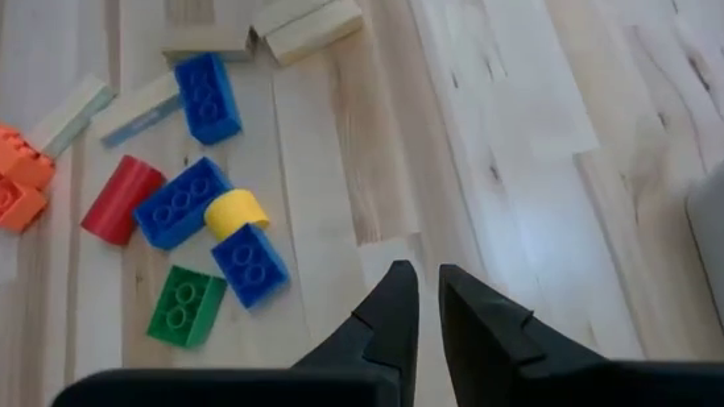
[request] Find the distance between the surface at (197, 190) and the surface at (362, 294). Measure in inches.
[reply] about 5.4 inches
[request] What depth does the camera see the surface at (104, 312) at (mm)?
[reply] about 315 millimeters
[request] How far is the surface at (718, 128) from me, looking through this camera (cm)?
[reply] about 26.4 centimeters
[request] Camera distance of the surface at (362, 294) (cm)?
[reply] about 28.2 centimeters
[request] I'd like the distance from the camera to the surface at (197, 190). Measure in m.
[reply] about 0.305 meters
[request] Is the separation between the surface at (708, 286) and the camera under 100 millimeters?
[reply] nope
